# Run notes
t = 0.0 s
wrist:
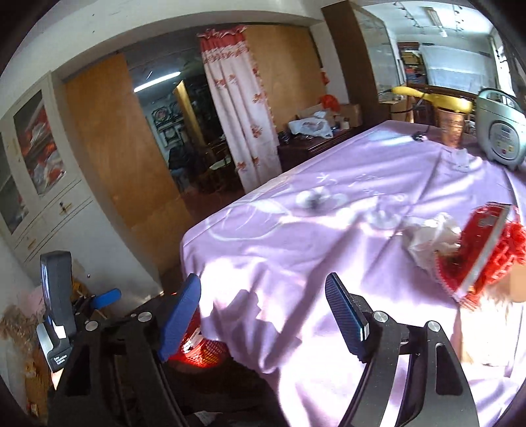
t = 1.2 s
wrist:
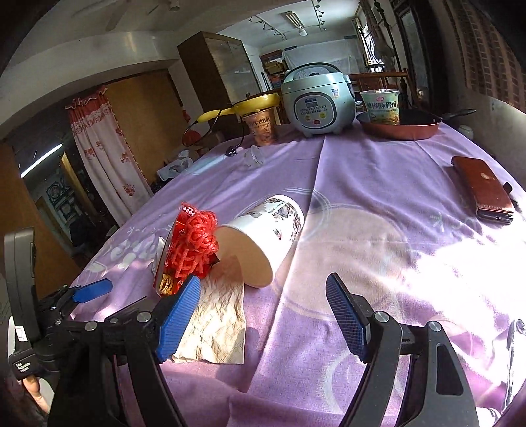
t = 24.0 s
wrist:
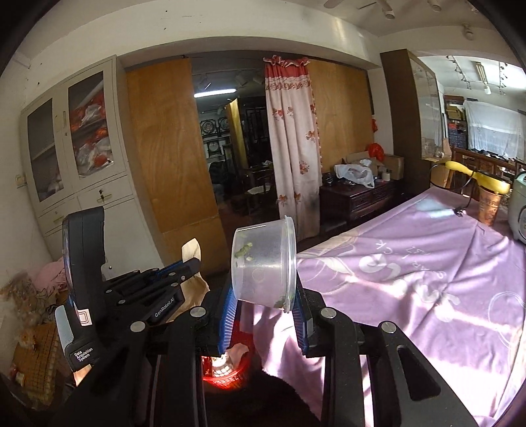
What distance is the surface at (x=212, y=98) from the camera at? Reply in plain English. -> The surface at (x=212, y=98) appears at a camera distance of 361 centimeters.
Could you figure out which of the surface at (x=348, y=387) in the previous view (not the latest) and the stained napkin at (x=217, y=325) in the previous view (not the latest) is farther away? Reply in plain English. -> Comparing how far the surface at (x=348, y=387) in the previous view (not the latest) and the stained napkin at (x=217, y=325) in the previous view (not the latest) are from the camera, the farther is the stained napkin at (x=217, y=325) in the previous view (not the latest).
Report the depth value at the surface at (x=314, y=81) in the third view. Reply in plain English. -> Seen from the camera, the surface at (x=314, y=81) in the third view lies at a depth of 161 centimeters.
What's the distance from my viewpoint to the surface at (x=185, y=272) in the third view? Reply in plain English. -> Looking through the camera, the surface at (x=185, y=272) in the third view is about 20 centimeters away.
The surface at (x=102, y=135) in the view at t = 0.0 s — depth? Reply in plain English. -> Measured from the camera, the surface at (x=102, y=135) in the view at t = 0.0 s is 101 centimeters away.
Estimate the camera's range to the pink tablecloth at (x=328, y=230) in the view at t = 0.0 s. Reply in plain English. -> The distance from the camera to the pink tablecloth at (x=328, y=230) in the view at t = 0.0 s is 27 centimeters.
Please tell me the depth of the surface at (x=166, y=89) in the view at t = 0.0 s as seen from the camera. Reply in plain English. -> The depth of the surface at (x=166, y=89) in the view at t = 0.0 s is 333 centimeters.
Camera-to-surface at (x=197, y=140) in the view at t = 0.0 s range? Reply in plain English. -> The camera's distance to the surface at (x=197, y=140) in the view at t = 0.0 s comes out to 337 centimeters.
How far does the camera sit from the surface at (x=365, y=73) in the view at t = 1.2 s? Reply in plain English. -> Looking through the camera, the surface at (x=365, y=73) in the view at t = 1.2 s is about 85 centimeters away.
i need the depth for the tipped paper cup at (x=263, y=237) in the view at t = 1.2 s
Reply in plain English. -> Along the camera's viewing axis, the tipped paper cup at (x=263, y=237) in the view at t = 1.2 s is 16 centimeters out.
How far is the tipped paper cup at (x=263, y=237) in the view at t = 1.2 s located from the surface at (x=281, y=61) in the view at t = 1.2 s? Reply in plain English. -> The distance of the tipped paper cup at (x=263, y=237) in the view at t = 1.2 s from the surface at (x=281, y=61) in the view at t = 1.2 s is about 556 centimeters.
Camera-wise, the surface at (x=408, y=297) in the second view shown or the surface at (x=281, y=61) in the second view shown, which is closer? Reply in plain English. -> Depth-wise, of the surface at (x=408, y=297) in the second view shown and the surface at (x=281, y=61) in the second view shown, the nearer is the surface at (x=408, y=297) in the second view shown.
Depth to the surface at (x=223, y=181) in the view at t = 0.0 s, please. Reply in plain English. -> By my estimate, the surface at (x=223, y=181) in the view at t = 0.0 s is 313 centimeters from the camera.
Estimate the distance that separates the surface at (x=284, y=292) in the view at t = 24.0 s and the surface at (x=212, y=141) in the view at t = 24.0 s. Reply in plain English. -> The Euclidean distance from the surface at (x=284, y=292) in the view at t = 24.0 s to the surface at (x=212, y=141) in the view at t = 24.0 s measures 547 centimeters.
